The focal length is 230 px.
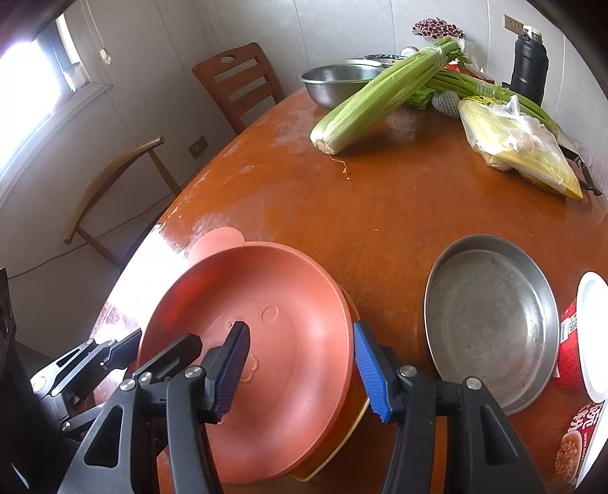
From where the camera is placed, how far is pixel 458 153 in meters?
0.231

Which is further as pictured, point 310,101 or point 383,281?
point 310,101

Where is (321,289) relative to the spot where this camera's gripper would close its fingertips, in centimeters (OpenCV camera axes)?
(1.1, -2.3, 0.4)

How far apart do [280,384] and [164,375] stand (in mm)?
69

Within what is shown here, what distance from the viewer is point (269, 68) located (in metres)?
0.809

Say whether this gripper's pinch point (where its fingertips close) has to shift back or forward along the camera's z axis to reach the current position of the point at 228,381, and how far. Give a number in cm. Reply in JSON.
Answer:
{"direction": "back", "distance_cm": 4.8}

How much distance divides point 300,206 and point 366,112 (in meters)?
0.139

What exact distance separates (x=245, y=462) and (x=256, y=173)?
285mm

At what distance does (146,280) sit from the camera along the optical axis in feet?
0.702

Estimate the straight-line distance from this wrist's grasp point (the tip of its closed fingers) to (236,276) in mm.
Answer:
60

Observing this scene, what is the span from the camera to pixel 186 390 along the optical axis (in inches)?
2.54

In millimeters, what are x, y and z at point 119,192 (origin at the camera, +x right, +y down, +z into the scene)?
(-681, -278, 650)

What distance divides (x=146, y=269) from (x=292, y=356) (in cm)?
19.8

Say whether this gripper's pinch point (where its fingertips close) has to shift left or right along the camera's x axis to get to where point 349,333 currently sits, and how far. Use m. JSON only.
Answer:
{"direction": "right", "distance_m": 0.023}

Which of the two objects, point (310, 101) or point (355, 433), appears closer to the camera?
point (355, 433)

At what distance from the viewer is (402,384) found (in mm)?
70

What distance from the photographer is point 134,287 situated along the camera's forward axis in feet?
0.699

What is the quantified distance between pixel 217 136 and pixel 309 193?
1100 mm

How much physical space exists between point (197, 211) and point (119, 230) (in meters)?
0.731

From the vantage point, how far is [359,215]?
0.667 feet

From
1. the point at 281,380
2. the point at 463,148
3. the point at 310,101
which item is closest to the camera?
the point at 281,380

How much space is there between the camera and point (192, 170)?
3.237 ft

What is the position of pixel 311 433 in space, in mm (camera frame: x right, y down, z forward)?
(6, 86, 97)

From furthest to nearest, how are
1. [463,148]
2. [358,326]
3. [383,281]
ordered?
[463,148], [383,281], [358,326]

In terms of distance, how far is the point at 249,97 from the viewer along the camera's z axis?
800 mm

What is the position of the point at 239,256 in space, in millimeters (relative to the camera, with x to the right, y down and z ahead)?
(-41, -6, 151)

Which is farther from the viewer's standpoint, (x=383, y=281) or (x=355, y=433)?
(x=383, y=281)
